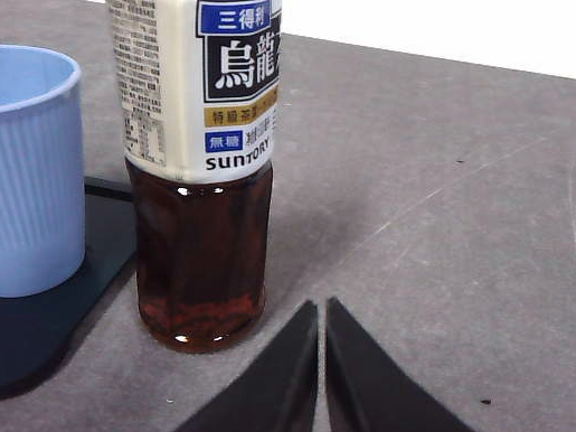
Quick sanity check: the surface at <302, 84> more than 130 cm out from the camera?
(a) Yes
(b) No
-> (b) No
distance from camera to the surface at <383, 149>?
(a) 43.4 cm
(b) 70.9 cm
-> (a) 43.4 cm
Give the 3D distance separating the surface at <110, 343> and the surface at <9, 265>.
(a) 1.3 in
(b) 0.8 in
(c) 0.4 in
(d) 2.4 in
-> (d) 2.4 in
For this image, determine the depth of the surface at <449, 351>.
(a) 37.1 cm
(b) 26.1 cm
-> (b) 26.1 cm
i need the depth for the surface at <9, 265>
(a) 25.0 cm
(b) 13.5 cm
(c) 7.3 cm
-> (a) 25.0 cm
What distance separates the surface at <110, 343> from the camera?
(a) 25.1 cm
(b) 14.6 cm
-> (a) 25.1 cm
